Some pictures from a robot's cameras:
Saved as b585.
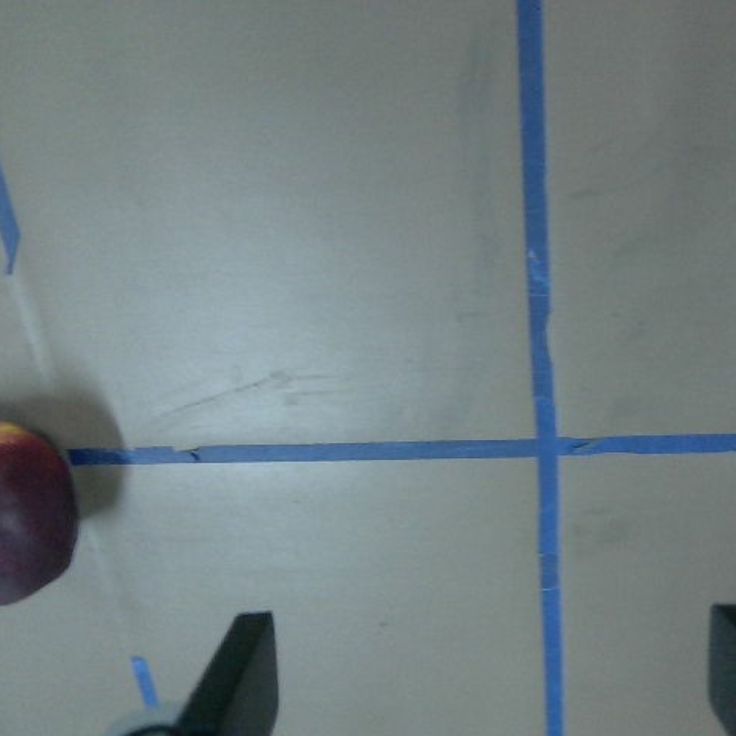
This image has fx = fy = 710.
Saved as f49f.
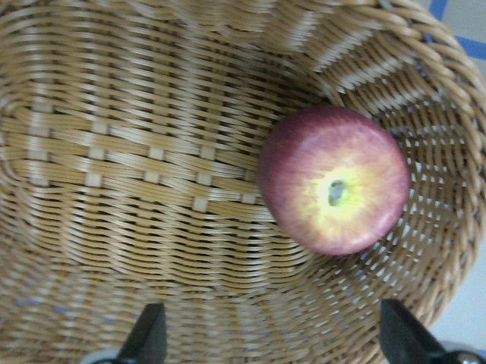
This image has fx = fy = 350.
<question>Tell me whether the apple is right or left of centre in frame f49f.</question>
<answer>right</answer>
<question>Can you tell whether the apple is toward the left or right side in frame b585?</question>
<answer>left</answer>
